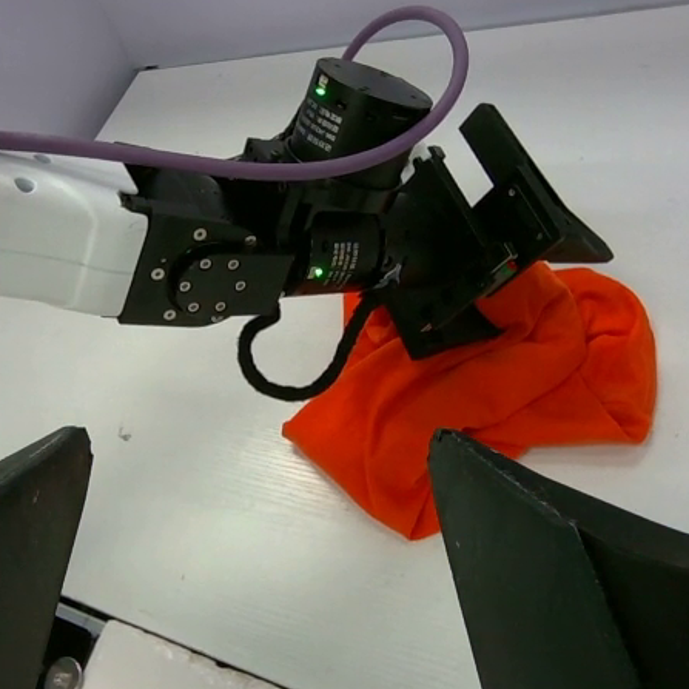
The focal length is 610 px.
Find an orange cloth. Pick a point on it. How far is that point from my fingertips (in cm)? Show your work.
Where the fingertips would meet: at (255, 443), depth ≈ 14.9 cm
Orange cloth: at (566, 376), depth ≈ 41.1 cm
Ahead = object depth − fingertip depth = 41.1 − 14.9 = 26.2 cm
Right of the fingertips ≈ 21.2 cm
Down from the fingertips ≈ -0.8 cm
Straight-line distance = √(ahead² + right² + down²) = √(26.2² + 21.2² + (-0.8)²) = 33.7 cm
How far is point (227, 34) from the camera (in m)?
0.849
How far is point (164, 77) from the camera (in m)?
0.882
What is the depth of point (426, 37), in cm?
71.2
